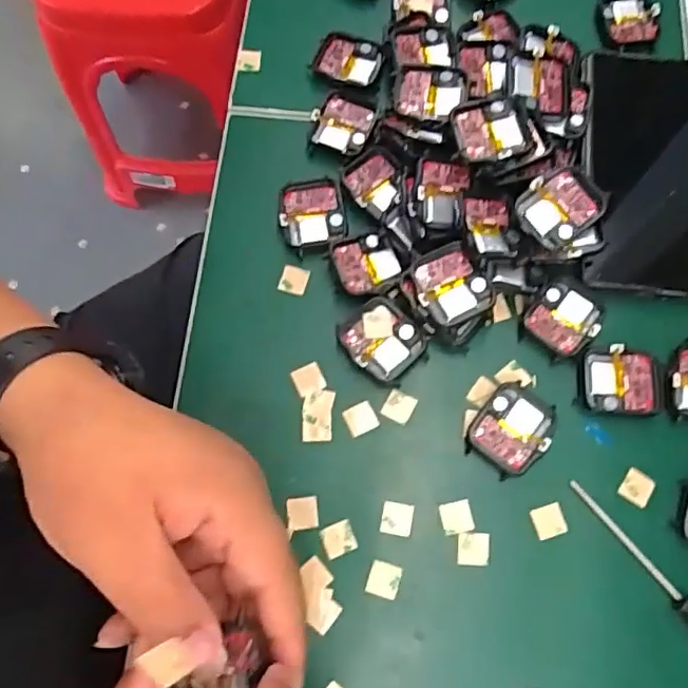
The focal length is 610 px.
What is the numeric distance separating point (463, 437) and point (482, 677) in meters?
0.12

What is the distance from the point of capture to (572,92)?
36.5 centimetres

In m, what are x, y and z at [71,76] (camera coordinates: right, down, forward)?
(-0.396, -0.391, 0.920)

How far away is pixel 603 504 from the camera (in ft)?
1.03

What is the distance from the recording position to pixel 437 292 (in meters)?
0.33

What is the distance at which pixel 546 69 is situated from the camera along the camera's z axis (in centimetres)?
35.7

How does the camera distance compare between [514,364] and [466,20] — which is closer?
[514,364]

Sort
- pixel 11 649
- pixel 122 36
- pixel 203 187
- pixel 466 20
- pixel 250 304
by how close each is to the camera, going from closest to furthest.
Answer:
pixel 11 649, pixel 250 304, pixel 466 20, pixel 122 36, pixel 203 187

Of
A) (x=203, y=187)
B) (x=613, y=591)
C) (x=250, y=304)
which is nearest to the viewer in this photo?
(x=613, y=591)

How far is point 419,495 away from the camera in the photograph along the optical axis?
1.051ft

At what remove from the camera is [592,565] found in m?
0.31

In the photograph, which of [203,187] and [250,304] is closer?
[250,304]

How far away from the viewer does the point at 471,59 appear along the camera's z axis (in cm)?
36.6

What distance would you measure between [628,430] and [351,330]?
159mm

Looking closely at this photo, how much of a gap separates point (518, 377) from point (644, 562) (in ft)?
0.37

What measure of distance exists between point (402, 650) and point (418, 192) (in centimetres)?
23.5

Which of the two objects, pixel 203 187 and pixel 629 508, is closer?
pixel 629 508

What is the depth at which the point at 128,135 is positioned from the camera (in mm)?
1353

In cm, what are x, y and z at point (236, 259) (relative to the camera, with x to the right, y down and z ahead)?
(-6.2, -5.0, 36.6)

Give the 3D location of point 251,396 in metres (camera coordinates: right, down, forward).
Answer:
(-0.050, 0.029, 0.342)

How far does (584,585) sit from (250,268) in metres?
0.25

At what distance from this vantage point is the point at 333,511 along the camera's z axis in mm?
320

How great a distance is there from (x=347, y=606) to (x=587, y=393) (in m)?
0.17
